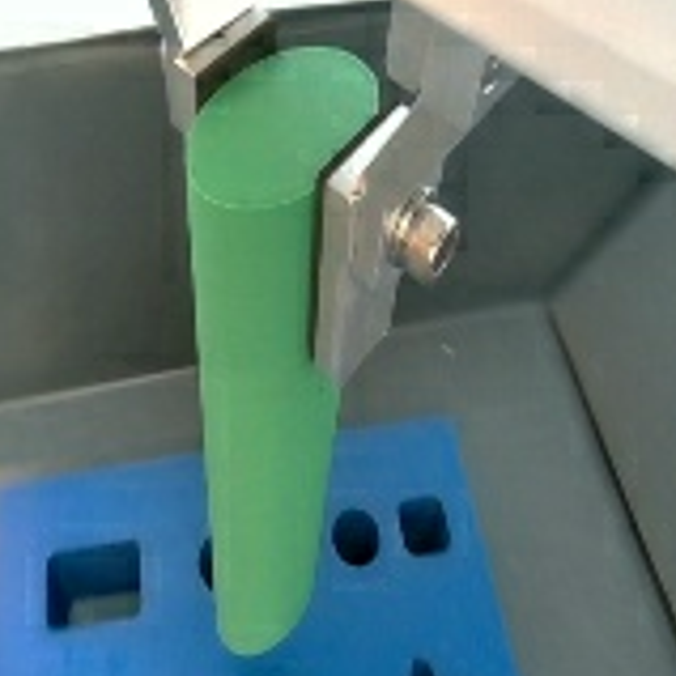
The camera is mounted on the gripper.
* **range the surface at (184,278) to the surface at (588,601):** 25.7 cm
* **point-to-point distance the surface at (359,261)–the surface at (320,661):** 20.1 cm
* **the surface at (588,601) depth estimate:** 36.6 cm
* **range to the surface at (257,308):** 12.4 cm
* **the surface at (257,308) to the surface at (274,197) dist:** 1.9 cm
